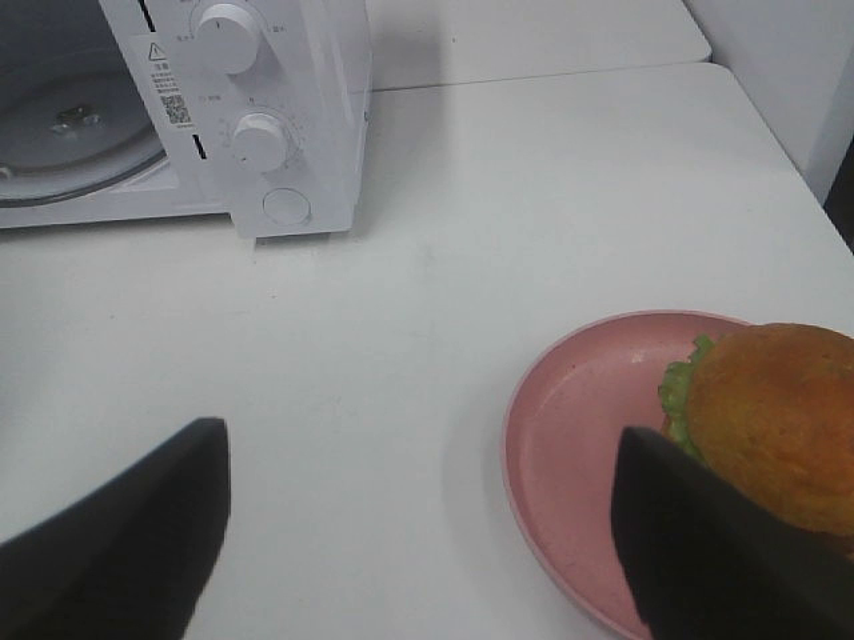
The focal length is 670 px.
Suppose you drive the end effector forward by 10cm. Would you still come up short of the burger?
A) Yes
B) No
A
Going 57cm along the direction the fingers point: short of the pink plate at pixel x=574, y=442 still?
A) Yes
B) No
B
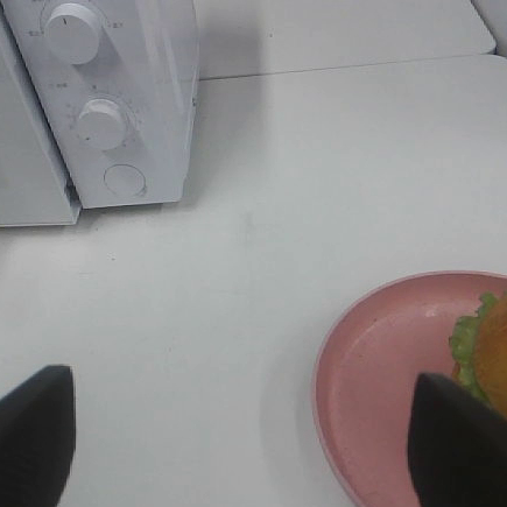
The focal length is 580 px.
Going 50cm along the direction the fingers point: short of the pink plate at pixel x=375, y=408 still?
A) Yes
B) No
B
